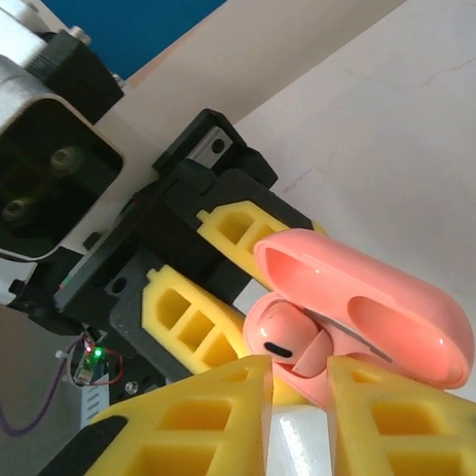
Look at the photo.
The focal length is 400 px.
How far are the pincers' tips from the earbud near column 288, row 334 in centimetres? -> ~1.2 cm
